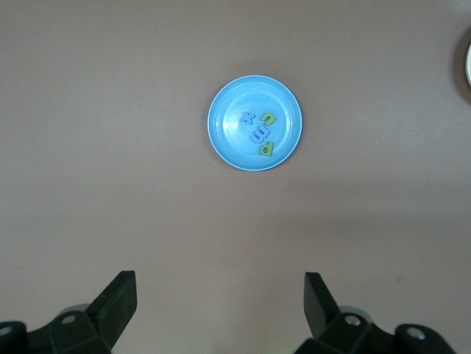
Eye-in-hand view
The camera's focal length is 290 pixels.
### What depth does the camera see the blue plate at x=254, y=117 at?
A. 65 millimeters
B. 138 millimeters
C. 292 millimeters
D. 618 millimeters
D

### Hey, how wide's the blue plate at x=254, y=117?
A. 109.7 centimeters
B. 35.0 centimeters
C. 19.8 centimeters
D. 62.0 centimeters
C

